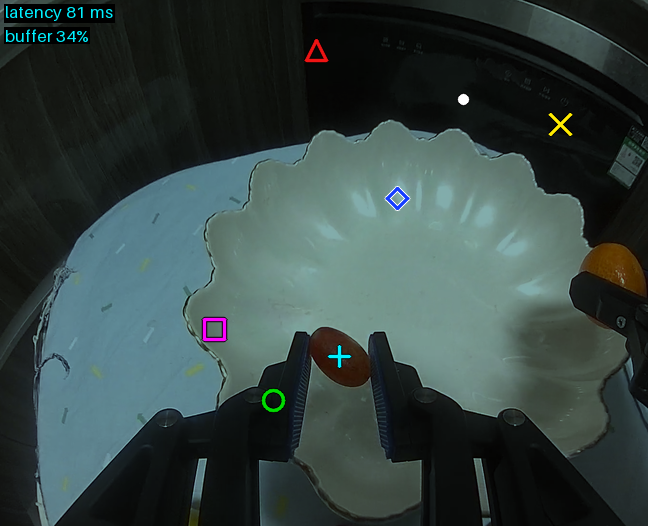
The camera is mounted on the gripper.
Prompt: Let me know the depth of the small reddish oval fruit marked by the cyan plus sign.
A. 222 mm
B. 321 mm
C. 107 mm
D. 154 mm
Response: C

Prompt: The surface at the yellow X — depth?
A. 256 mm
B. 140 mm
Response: A

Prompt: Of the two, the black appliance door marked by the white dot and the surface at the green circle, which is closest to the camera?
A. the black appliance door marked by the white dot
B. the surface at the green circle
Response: B

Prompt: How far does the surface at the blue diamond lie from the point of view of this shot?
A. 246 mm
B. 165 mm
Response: A

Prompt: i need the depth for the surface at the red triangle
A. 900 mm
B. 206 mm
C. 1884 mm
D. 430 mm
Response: D

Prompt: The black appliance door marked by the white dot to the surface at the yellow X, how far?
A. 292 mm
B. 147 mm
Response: B

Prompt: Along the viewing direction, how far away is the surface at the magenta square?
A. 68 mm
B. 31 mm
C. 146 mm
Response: C

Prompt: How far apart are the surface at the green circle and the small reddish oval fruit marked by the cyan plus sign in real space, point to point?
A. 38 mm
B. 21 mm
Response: A

